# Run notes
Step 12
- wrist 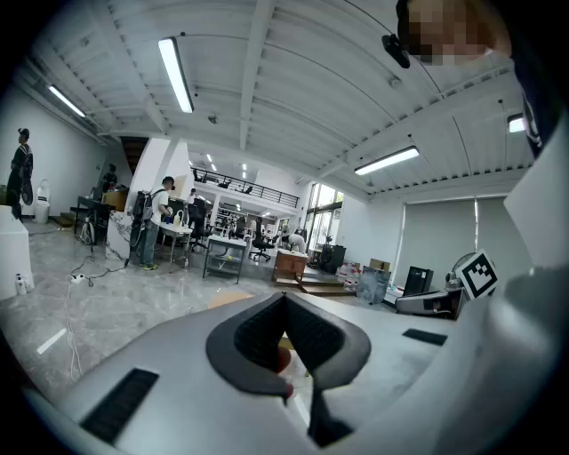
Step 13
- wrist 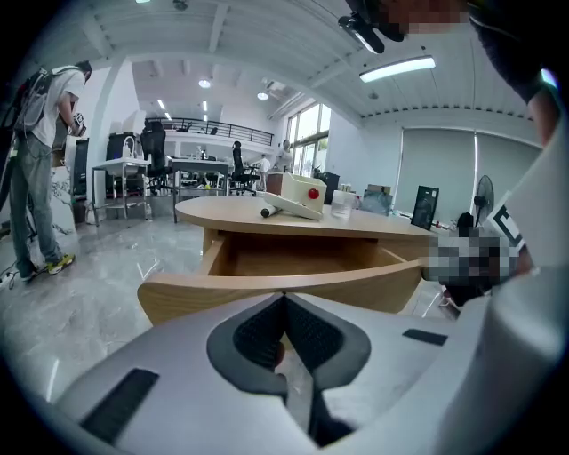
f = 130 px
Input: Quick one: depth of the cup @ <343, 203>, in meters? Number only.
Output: 0.36
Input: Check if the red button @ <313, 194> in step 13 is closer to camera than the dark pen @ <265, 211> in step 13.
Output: No
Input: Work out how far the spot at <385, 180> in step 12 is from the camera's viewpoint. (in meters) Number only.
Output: 2.74
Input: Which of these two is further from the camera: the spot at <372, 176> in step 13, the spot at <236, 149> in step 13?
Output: spot at <372, 176> in step 13
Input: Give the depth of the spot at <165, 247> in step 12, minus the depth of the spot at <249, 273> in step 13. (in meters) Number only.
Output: 2.01
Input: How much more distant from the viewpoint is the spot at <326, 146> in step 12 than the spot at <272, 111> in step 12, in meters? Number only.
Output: 0.56
